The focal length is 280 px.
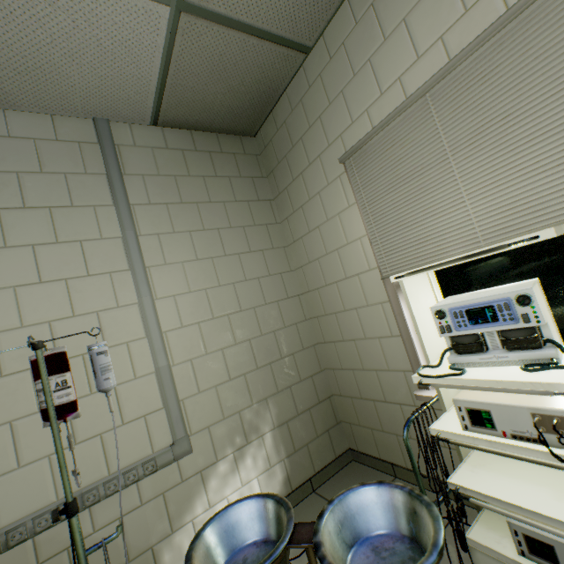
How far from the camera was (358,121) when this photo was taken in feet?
6.28

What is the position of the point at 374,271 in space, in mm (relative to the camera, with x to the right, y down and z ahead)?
(666, -73, 2039)

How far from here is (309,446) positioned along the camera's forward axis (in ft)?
7.98

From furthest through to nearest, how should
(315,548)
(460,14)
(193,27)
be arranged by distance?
(193,27)
(460,14)
(315,548)

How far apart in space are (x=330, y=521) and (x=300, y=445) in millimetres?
1557

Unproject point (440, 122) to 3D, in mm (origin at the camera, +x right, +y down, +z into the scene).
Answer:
(827, -836, 1475)

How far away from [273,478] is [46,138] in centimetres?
299

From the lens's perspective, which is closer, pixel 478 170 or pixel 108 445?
pixel 478 170

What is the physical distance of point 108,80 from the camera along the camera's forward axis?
187 centimetres

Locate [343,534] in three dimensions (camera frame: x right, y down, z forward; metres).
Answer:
(0.21, 0.85, 0.95)

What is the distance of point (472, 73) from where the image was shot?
4.35 ft

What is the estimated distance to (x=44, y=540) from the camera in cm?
151

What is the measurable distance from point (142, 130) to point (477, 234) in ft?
8.31

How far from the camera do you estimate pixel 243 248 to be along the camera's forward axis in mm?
2561

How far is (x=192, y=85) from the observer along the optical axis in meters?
2.10

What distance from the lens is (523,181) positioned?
1.25m

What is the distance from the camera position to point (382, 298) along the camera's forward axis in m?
2.02

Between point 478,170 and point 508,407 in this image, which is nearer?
point 508,407

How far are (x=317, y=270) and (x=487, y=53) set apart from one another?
168 centimetres

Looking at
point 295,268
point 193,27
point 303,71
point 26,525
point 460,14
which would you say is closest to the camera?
point 460,14

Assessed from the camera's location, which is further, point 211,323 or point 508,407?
point 211,323

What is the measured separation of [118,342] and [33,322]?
0.47 metres

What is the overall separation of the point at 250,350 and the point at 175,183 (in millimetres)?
1534
